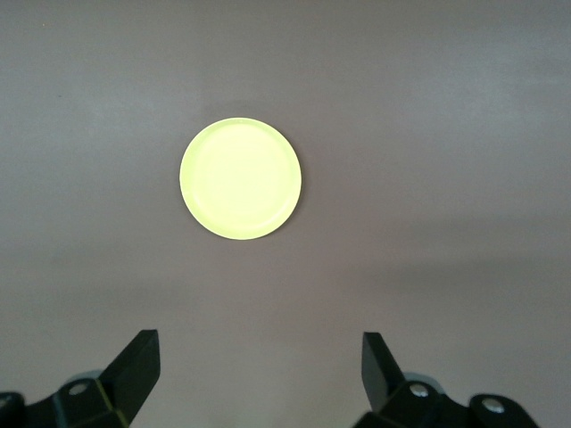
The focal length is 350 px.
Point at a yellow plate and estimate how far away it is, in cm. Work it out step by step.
Pixel: (241, 177)
Opposite edges: (179, 178), (301, 178)
Apparent size = 301 - 179 = 122 px
Real size ~ 18.5 cm
Depth = focal length * real size / apparent size = 350 * 18.5 / 122 = 53.1 cm
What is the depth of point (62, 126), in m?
0.531
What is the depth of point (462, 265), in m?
0.550
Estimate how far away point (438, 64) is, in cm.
50.0
